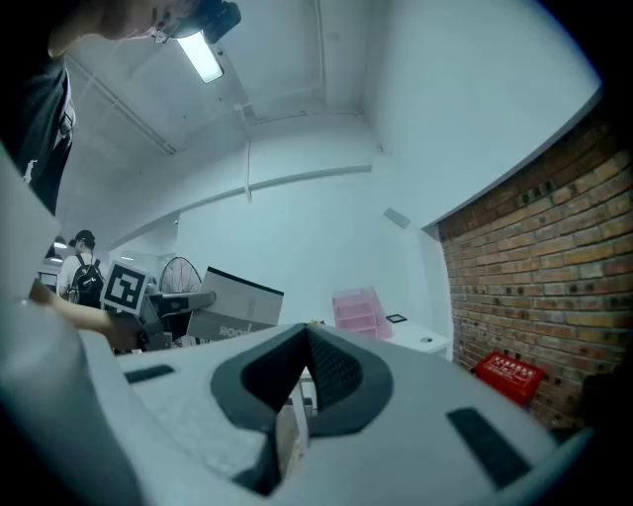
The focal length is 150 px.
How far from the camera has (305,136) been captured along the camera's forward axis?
1.354 m

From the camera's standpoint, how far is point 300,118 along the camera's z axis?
1415 mm

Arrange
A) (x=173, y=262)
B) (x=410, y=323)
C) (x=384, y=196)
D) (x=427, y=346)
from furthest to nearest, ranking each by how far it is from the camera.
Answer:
(x=173, y=262)
(x=384, y=196)
(x=410, y=323)
(x=427, y=346)

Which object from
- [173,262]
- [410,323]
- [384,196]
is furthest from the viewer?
[173,262]

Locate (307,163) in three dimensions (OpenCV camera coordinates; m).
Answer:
(-0.044, -0.851, 1.292)

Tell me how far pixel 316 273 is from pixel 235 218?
3.055 feet

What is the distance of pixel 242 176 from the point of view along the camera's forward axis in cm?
134.6

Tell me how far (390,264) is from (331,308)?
592 mm

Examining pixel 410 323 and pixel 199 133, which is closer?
pixel 410 323

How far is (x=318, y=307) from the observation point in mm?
1130

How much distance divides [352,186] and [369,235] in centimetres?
49.0

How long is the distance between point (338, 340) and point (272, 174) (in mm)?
1523

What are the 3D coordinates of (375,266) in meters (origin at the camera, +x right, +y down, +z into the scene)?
(0.509, 0.107, 1.139)

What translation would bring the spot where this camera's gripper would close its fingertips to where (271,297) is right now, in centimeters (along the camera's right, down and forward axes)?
(-8.1, 4.5, 20.6)

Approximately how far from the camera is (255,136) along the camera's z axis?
1.435 metres

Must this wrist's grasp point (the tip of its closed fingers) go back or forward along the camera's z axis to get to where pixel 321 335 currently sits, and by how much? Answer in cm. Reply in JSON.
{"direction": "back", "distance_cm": 1.9}

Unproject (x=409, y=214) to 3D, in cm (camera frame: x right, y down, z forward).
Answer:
(77.1, -30.0, 103.0)

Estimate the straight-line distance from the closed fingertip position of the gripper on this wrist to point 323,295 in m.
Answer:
1.078

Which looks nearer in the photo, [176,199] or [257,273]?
[257,273]

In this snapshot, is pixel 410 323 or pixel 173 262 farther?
pixel 173 262

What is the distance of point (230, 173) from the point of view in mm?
1377

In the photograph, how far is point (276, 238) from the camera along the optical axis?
4.126ft

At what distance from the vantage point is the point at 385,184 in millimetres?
1108

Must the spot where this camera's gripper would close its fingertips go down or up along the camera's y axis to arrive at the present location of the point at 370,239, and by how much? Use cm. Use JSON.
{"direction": "up", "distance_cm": 16.4}

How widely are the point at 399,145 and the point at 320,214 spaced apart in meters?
0.889

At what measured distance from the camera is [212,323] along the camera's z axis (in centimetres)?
23.2

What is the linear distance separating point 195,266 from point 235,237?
22.01 inches
